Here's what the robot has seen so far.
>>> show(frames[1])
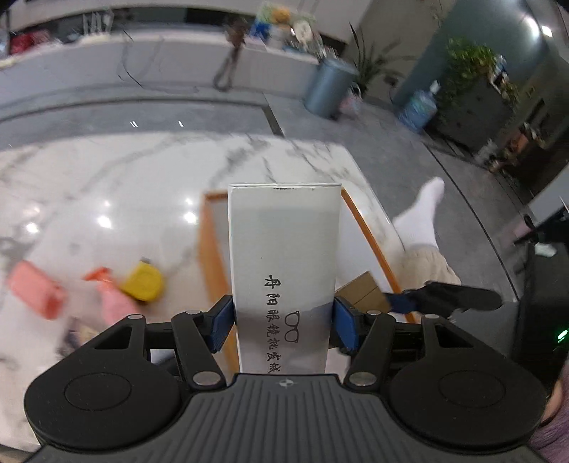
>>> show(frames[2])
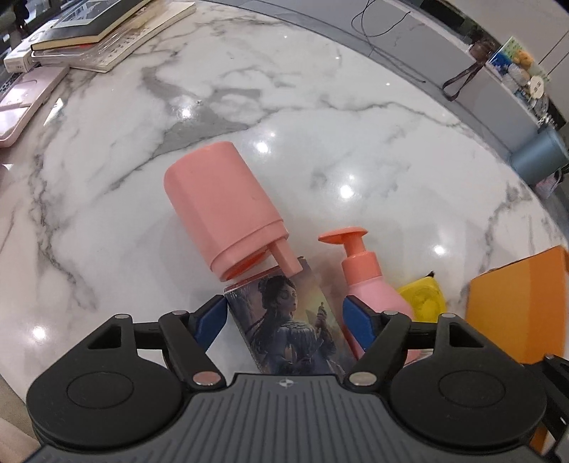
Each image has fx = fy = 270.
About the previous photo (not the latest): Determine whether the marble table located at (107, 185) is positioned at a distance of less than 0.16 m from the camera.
nope
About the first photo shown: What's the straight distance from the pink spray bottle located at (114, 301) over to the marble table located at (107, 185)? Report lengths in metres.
0.230 m
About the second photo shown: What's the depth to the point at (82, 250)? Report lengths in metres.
Close to 0.157 m.
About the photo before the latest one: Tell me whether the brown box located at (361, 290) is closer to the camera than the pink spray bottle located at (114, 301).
yep
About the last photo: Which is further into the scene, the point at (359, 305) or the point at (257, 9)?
The point at (257, 9) is the more distant one.
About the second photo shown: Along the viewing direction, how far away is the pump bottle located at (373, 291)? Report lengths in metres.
The pump bottle located at (373, 291) sits about 0.161 m away.
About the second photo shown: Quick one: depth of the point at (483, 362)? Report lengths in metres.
I'd say 0.052 m.
